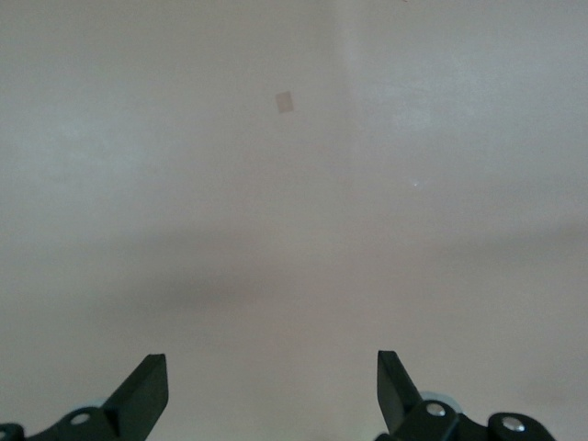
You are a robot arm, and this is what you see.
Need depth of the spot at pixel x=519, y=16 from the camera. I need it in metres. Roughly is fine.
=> approx. 0.53 m
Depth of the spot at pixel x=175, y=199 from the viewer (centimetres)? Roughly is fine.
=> approx. 58 cm
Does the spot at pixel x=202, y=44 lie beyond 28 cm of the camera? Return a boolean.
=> true
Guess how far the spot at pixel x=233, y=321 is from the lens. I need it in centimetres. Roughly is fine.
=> approx. 62 cm
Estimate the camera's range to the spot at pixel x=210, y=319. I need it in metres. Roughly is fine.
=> approx. 0.62 m
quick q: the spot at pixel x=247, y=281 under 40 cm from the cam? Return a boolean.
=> false
